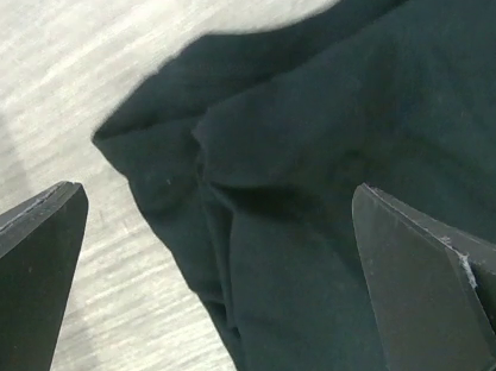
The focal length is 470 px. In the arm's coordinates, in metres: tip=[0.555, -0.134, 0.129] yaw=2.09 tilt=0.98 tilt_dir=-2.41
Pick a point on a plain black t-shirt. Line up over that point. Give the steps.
Plain black t-shirt: at (446, 88)
Spot straight below the gripper: (279, 187)
Offset right in the picture ≈ 0.083 m
Offset up in the picture ≈ 0.048 m
Picture right, in the arm's axes = (cos(yaw), sin(yaw)) = (cos(2.09), sin(2.09)) = (-0.496, 0.868)
Picture up, in the arm's axes = (-sin(yaw), cos(yaw)) = (-0.868, -0.496)
Move = offset right * picture right + offset up * picture up = 0.083 * (-0.496, 0.868) + 0.048 * (-0.868, -0.496) = (-0.083, 0.048) m
Goal = tip + move = (0.555, -0.134) + (-0.083, 0.048) = (0.472, -0.086) m
Length of the move = sqrt((-0.083)^2 + 0.048^2) = 0.096 m
Already lined up (within 0.02 m)? 0.096 >= 0.02, so no
